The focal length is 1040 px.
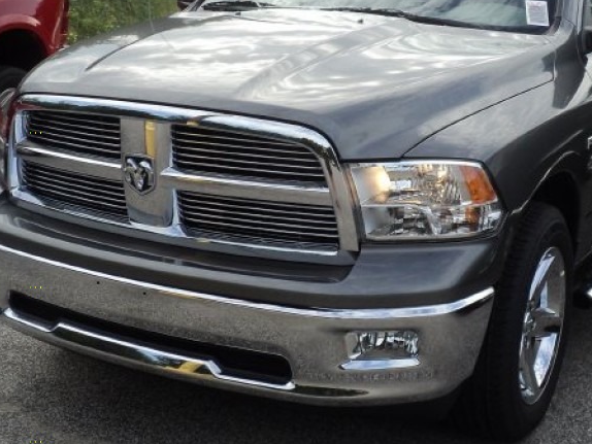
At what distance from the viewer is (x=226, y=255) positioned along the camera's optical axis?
119 inches

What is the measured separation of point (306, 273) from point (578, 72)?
1552mm

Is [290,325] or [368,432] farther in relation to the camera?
[368,432]

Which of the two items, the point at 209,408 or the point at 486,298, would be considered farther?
the point at 209,408

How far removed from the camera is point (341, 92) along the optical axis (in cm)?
309

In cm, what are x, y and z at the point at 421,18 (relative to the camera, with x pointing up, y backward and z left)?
(79, -400, -49)

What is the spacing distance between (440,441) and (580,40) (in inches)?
64.3

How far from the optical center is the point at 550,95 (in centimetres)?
355

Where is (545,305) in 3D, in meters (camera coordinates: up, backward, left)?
(-0.29, -3.59, -0.86)

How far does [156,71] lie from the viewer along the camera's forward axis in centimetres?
329

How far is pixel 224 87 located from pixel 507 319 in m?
1.12

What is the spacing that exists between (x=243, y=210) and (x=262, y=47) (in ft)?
2.33

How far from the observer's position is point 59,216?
3.38 metres

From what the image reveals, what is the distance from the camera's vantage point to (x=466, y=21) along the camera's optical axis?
13.1ft

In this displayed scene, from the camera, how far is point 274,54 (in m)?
3.39

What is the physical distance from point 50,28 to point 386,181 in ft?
17.1

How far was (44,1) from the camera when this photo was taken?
24.4 ft

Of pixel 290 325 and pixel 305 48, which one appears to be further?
pixel 305 48

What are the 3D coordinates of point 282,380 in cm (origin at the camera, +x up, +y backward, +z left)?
(-45, -299, 4)

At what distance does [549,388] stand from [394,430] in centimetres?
56

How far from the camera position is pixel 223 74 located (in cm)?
320
